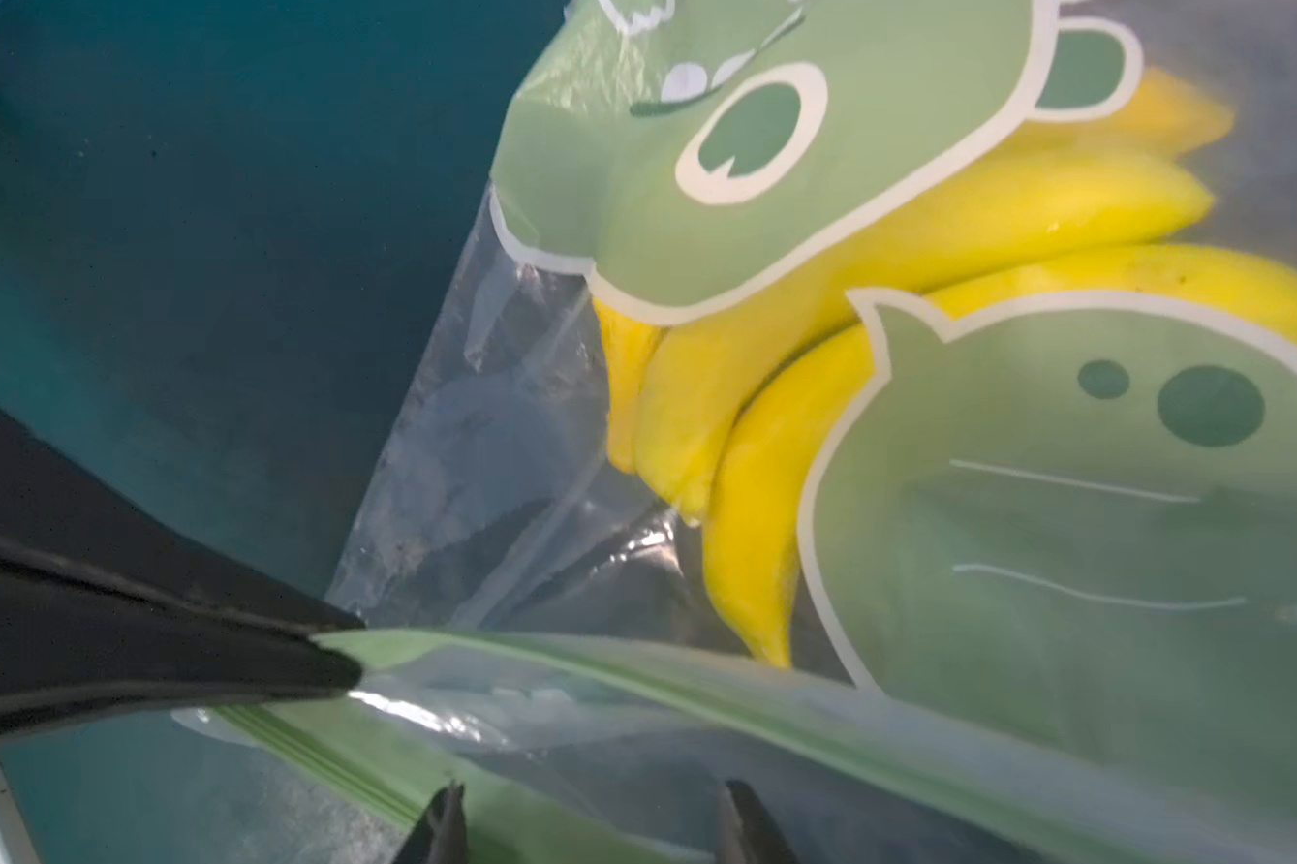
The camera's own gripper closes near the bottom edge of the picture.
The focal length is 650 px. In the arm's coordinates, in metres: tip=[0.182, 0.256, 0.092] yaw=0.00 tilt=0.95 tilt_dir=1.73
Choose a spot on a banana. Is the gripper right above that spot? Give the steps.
Banana: pixel (1038, 201)
Where the gripper would land: (647, 842)
Gap right in the image: about 0.097 m
Gap up in the image: about 0.114 m
Image right, in the arm's axes = (cos(yaw), sin(yaw)) = (cos(0.00), sin(0.00)) = (1.000, 0.000)
Image up, in the arm's axes = (-sin(yaw), cos(yaw)) = (0.000, 1.000)
Move = gap right * image right + gap up * image up = 0.097 * (1.000, 0.000) + 0.114 * (0.000, 1.000) = (0.097, 0.114) m
New position = tip + move = (0.182, 0.256) + (0.097, 0.114) = (0.279, 0.370) m
Distance to move = sqrt(0.097^2 + 0.114^2) = 0.150 m
Lined up (within 0.02 m)? 0.150 >= 0.02, so no
